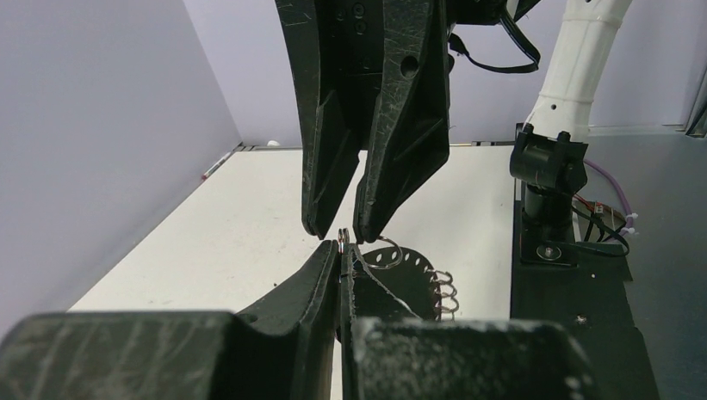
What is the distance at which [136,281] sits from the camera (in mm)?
662

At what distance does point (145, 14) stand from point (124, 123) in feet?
0.801

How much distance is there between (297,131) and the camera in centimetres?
101.0

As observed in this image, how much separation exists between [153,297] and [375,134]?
0.596 metres

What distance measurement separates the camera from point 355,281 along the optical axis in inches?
3.92

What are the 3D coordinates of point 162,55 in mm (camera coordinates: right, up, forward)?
(-433, 327, 842)

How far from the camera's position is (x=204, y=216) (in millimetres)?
788

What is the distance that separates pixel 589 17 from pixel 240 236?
2.032ft

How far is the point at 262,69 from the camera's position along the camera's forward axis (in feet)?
3.054

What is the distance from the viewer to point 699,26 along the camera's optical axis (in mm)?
602

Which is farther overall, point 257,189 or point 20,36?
point 257,189

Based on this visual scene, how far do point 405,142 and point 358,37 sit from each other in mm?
57

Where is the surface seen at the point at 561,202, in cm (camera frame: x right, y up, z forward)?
(28.9, -0.4, 51.6)

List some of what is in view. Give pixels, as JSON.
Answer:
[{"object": "keyring", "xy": [400, 254]}]

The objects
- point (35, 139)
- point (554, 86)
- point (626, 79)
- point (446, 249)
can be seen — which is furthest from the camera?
point (626, 79)

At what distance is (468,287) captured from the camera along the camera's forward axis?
1.632 feet

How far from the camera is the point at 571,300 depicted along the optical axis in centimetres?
44.6
